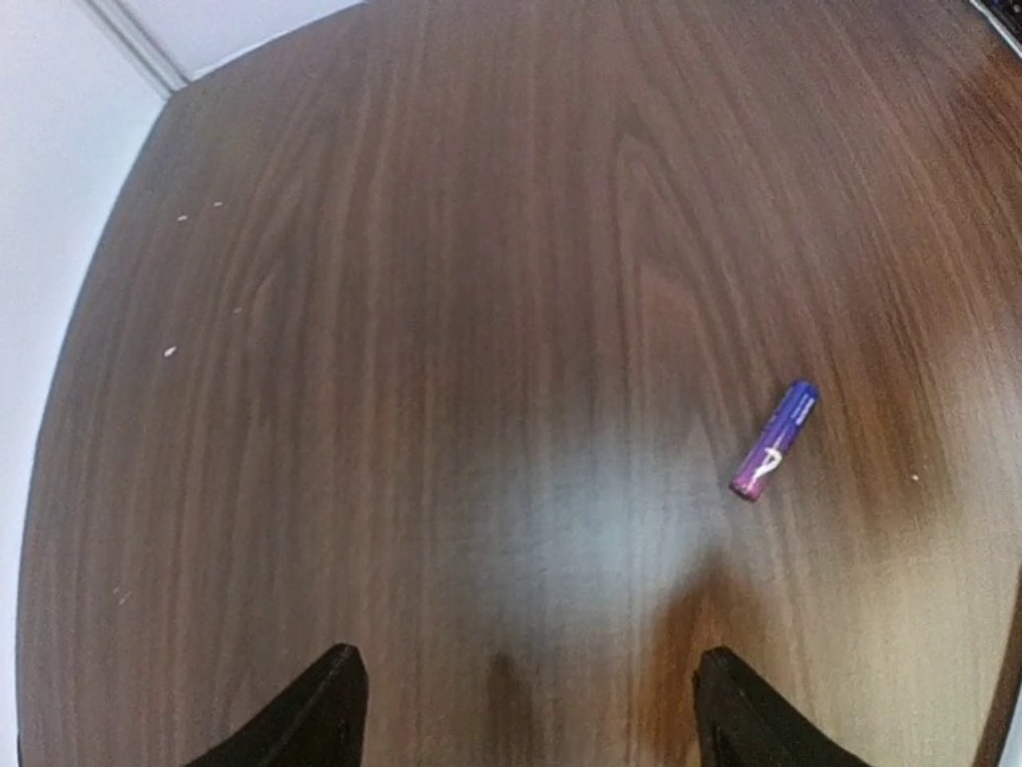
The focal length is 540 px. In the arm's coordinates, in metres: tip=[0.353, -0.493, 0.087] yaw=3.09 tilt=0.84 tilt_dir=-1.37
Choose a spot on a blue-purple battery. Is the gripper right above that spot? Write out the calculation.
Blue-purple battery: pixel (789, 416)
Going straight down, the gripper lands at: (591, 648)
Error right in the picture ≈ 0.069 m
Error up in the picture ≈ 0.070 m
Picture right, in the arm's axes = (cos(yaw), sin(yaw)) = (cos(3.09), sin(3.09)) = (-0.999, 0.052)
Picture up, in the arm's axes = (-sin(yaw), cos(yaw)) = (-0.052, -0.999)
Move = error right · picture right + error up · picture up = 0.069 · (-0.999, 0.052) + 0.070 · (-0.052, -0.999) = (-0.073, -0.066) m
New position = tip + move = (0.353, -0.493) + (-0.073, -0.066) = (0.280, -0.559) m
Distance to move = √((-0.073)² + (-0.066)²) = 0.098 m
Lined up (within 0.02 m)? 0.098 ≥ 0.02, so no
